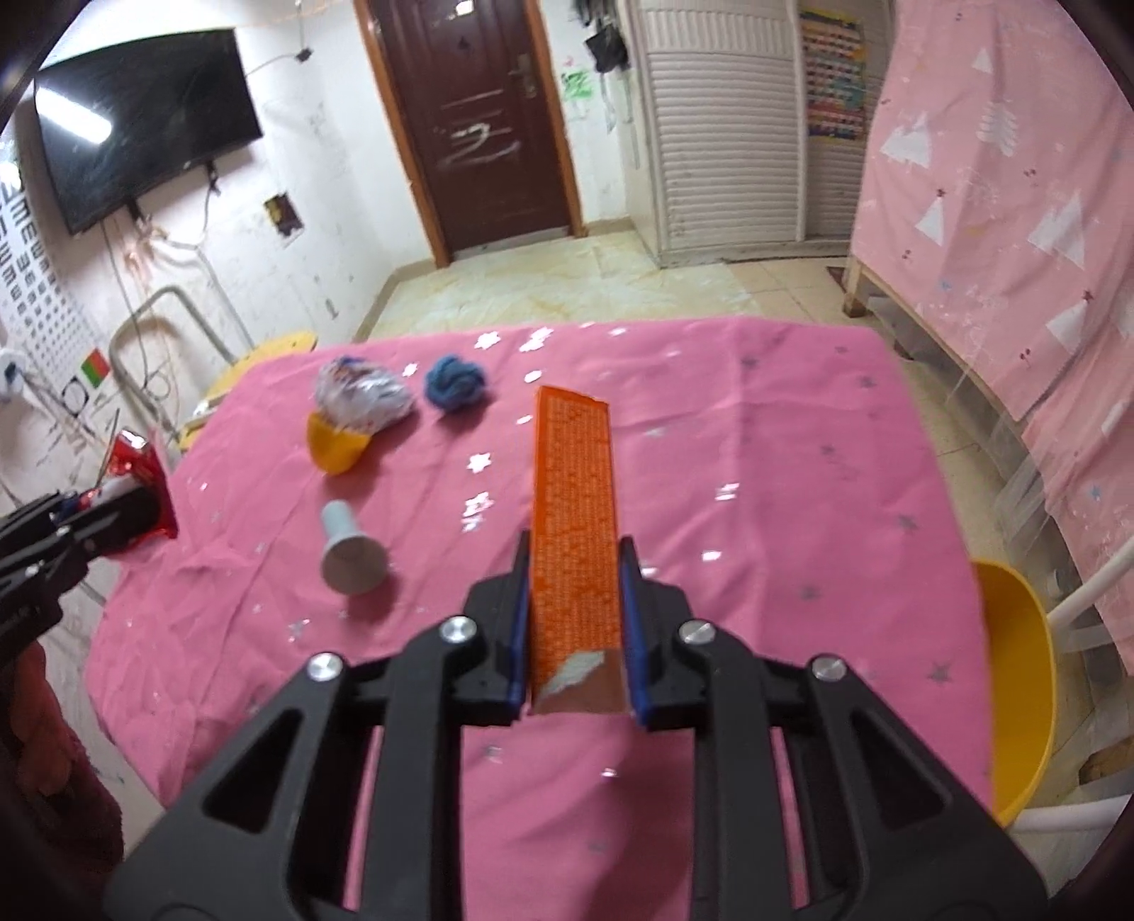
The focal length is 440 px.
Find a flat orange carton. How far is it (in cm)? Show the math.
Pixel: (573, 496)
Edges: (529, 550), (618, 549)
Apparent size = √((618 - 529)² + (550 - 549)²) = 89 px
Actual size ≈ 2.2 cm
Distance from the camera = focal length · actual size / apparent size = 440 · 2.2 / 89 = 10.9 cm
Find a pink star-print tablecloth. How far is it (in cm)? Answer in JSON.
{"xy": [780, 454], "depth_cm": 19.8}
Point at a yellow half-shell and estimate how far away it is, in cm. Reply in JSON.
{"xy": [337, 443], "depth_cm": 22.4}
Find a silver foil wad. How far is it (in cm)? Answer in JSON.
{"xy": [362, 394], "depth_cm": 24.2}
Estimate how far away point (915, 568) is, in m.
0.143
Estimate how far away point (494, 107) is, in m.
1.779
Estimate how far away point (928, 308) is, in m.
0.978
